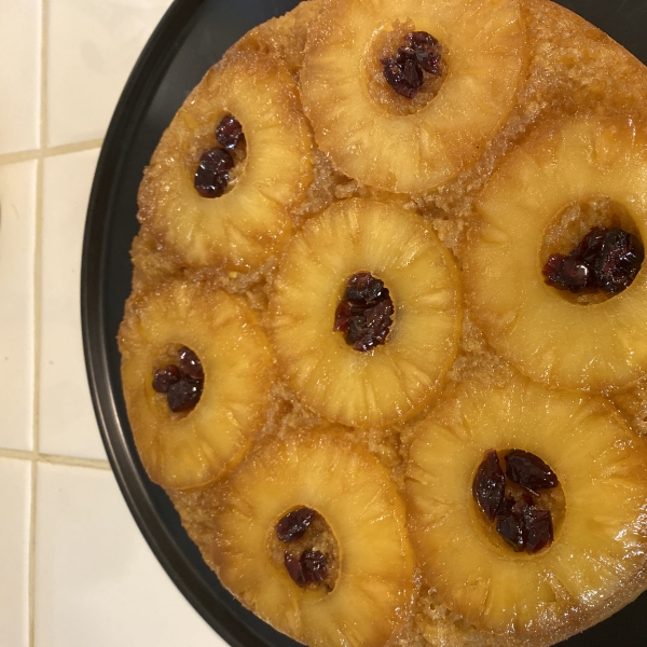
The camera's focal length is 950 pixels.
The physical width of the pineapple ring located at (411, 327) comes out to 80 mm.
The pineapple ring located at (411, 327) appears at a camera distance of 331 mm.
